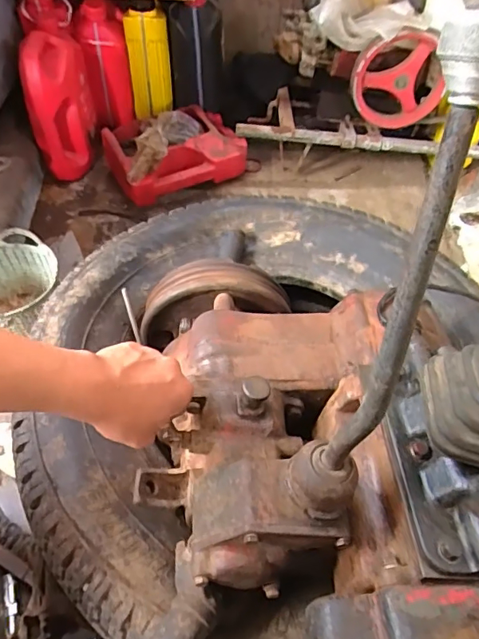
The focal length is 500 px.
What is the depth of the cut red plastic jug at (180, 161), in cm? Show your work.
Endpoints: (111, 172), (244, 139)
True span ≈ 31.0 cm
Span in pixels = sqrt((244 - 111)^2 + (172 - 139)^2) = 137 px
Depth = focal length * true span / span in pixels = 500 * 31.0 / 137 = 113.1 cm
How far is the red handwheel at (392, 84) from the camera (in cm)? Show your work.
Endpoints: (401, 31), (400, 128)
True span ≈ 18.0 cm
Span in pixels = sqrt((401 - 400)^2 + (128 - 31)^2) = 97 px
Depth = focal length * true span / span in pixels = 500 * 18.0 / 97 = 92.8 cm
